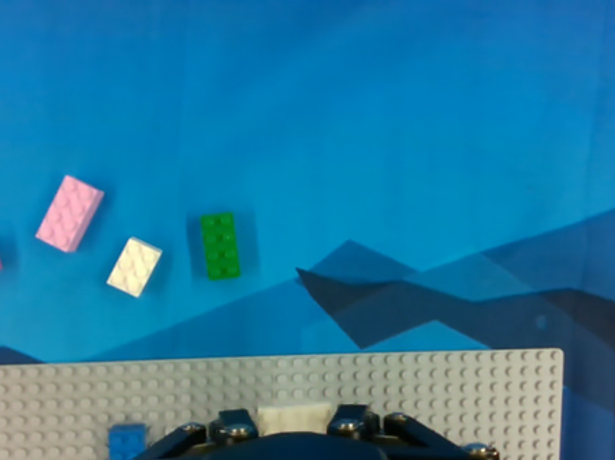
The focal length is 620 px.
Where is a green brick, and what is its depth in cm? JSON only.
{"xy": [216, 224], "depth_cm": 29.4}
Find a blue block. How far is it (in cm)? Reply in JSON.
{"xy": [127, 436], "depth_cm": 29.5}
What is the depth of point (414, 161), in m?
0.309
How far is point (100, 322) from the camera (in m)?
0.303
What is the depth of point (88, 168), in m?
0.296
